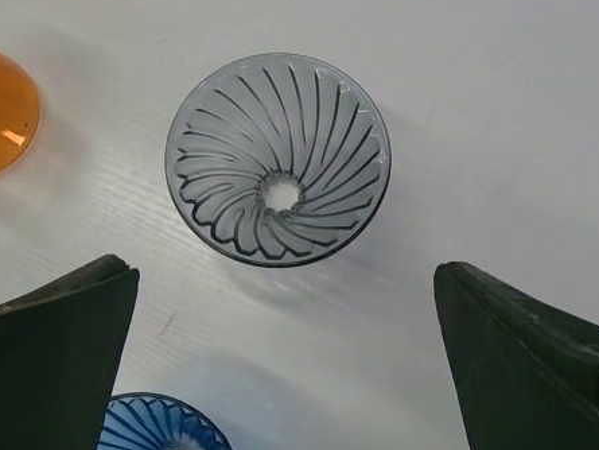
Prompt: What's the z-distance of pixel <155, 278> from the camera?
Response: 0.325 m

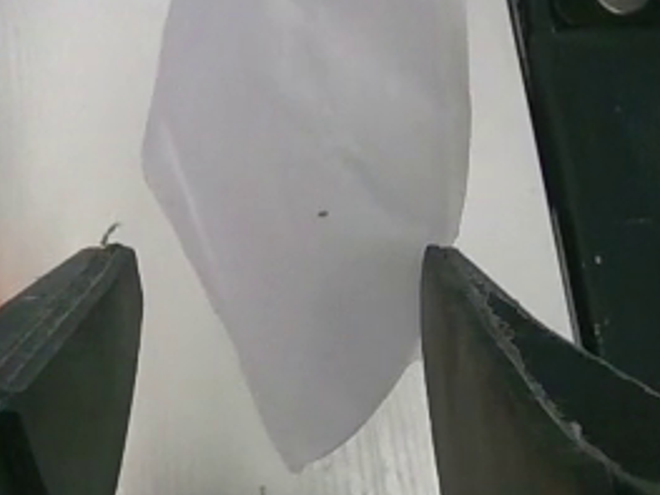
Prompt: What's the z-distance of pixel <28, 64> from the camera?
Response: 0.425 m

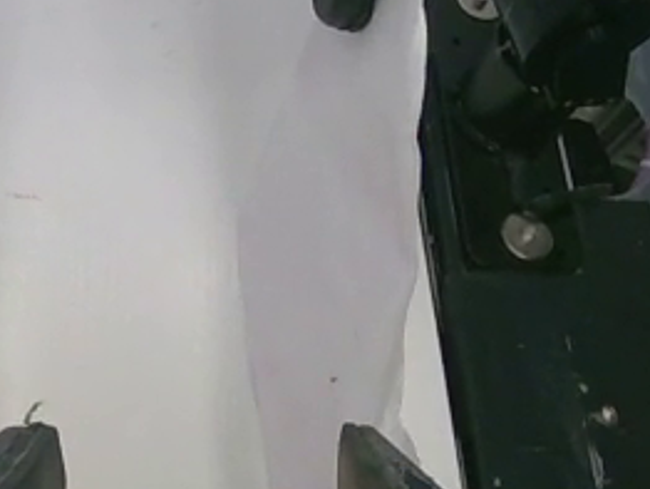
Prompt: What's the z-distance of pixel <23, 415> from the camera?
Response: 0.423 m

